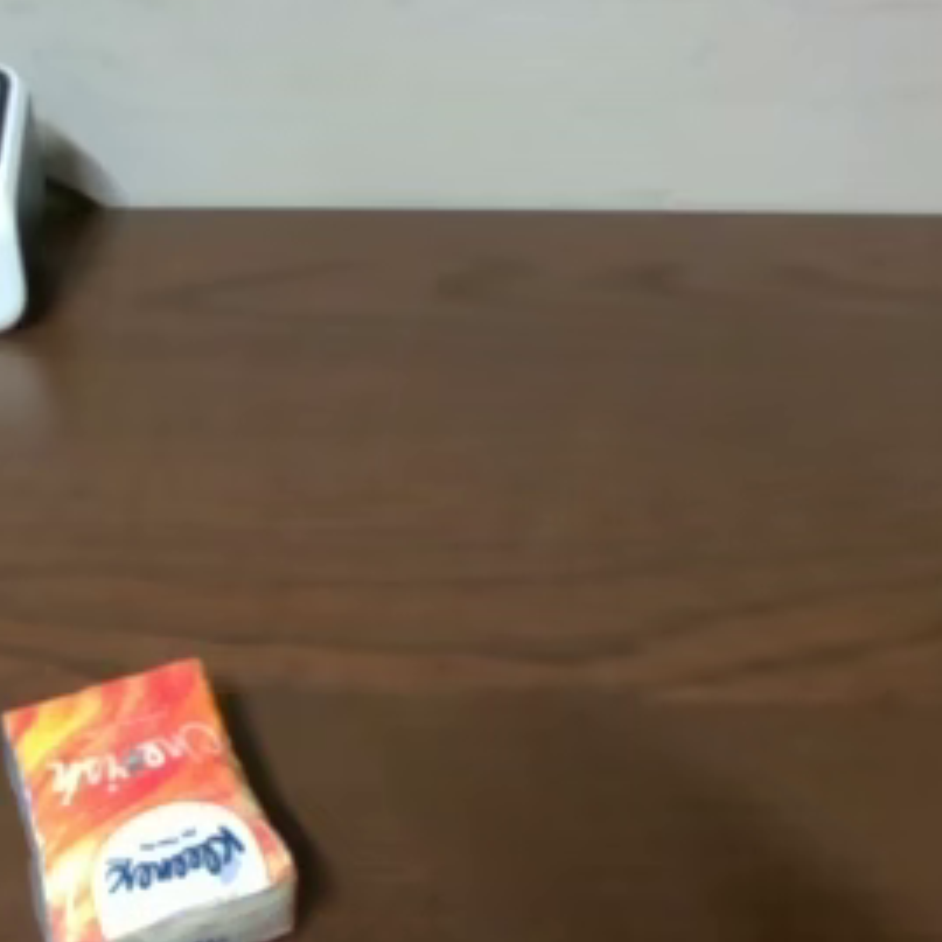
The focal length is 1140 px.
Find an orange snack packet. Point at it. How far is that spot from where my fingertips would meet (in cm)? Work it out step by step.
Where the fingertips would meet: pixel (425, 839), depth ≈ 9.5 cm
Orange snack packet: pixel (162, 859), depth ≈ 24.2 cm
Ahead = object depth − fingertip depth = 24.2 − 9.5 = 14.7 cm
Right of the fingertips ≈ -5.6 cm
Down from the fingertips ≈ 5.8 cm
Distance = √(ahead² + right² + down²) = √(14.7² + (-5.6)² + 5.8²) = 16.8 cm
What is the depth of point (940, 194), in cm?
58.5
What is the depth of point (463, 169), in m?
0.586
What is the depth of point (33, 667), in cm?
33.0
